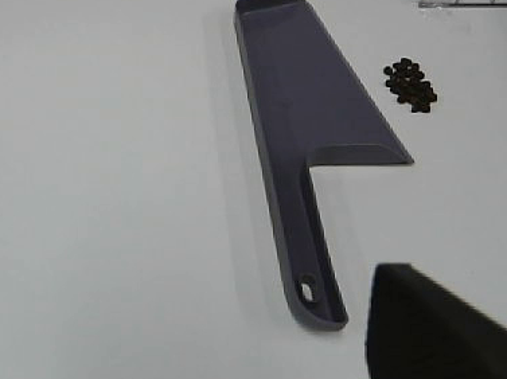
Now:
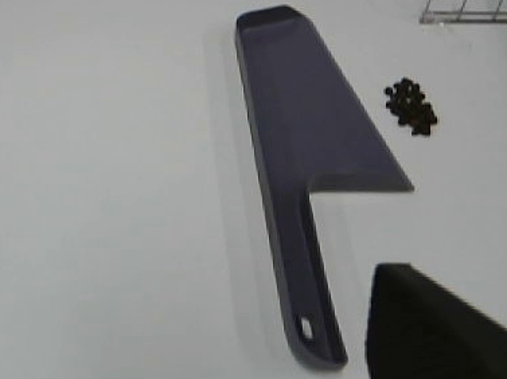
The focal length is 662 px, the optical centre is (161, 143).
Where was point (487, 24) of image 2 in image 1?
[486, 8]
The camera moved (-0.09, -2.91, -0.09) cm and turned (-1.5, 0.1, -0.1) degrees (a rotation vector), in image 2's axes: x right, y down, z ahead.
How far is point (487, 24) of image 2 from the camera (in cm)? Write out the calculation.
Match in image 1: (486, 8)
Lens distortion: small
Corrected for the turn = (486, 8) rotated by (1.5, -0.1, 0.1) degrees = (487, -9)
Shift in y = -9 - 24 = -33 px
Pixels from centre = -9 - 143 = -152 px
Depth = (focal length * move down - pixels from centre * move ahead) / shift = (662 * (-2.91) - (-152) * (-0.09)) / (-33) = (-1926.42 - 13.68) / (-33) = -1940.1 / (-33) = 58.8 cm
